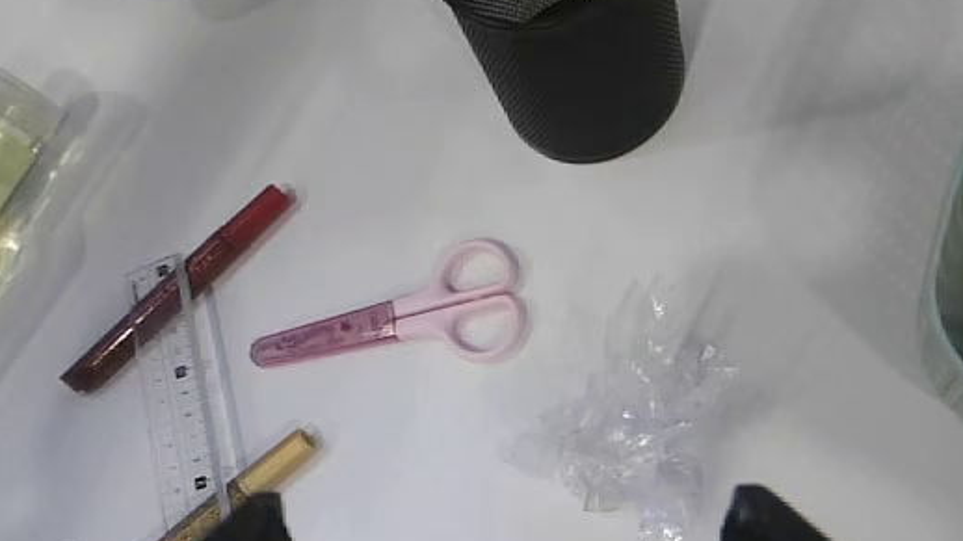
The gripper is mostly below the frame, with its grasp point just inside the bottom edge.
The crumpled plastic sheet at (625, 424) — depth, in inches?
The camera is separated from the crumpled plastic sheet at (625, 424) by 13.9 in.

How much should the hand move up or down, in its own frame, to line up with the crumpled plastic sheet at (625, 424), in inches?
In gripper coordinates, the vertical correction needed to align with the crumpled plastic sheet at (625, 424) is 4.3 in down.

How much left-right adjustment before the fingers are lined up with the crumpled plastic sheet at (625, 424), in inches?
The side offset from the fingertips to the crumpled plastic sheet at (625, 424) works out to 2.1 in to the right.

